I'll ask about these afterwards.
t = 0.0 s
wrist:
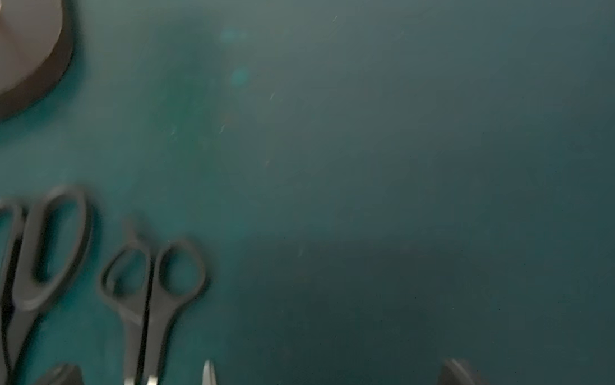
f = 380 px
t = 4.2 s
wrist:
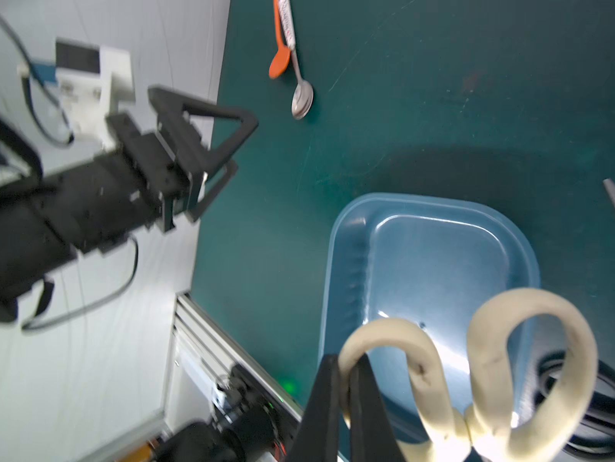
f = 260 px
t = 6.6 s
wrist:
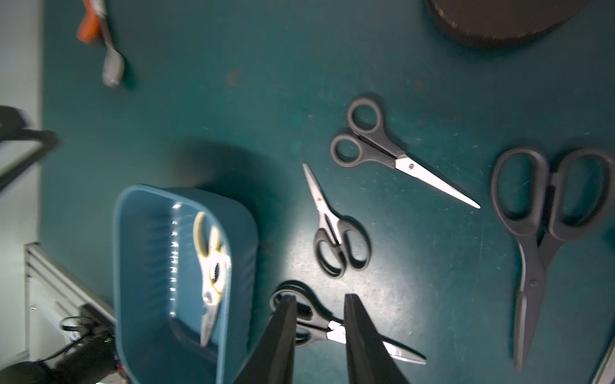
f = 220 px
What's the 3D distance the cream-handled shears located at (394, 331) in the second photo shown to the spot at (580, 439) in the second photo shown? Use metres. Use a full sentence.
A string stretched from the cream-handled shears located at (394, 331) in the second photo shown to the spot at (580, 439) in the second photo shown would measure 0.243 m.

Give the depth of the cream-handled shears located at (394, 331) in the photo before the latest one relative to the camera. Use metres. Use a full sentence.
In camera coordinates, the cream-handled shears located at (394, 331) in the photo before the latest one has a depth of 0.084 m.

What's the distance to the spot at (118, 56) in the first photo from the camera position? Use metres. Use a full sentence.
The distance from the camera to the spot at (118, 56) in the first photo comes out to 0.271 m.

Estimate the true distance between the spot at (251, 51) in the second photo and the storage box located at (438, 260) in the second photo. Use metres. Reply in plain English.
Straight-line distance, the spot at (251, 51) in the second photo to the storage box located at (438, 260) in the second photo: 0.397 m.

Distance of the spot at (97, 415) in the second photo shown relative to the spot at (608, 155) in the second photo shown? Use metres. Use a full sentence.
The distance separating the spot at (608, 155) in the second photo shown and the spot at (97, 415) in the second photo shown is roughly 0.813 m.

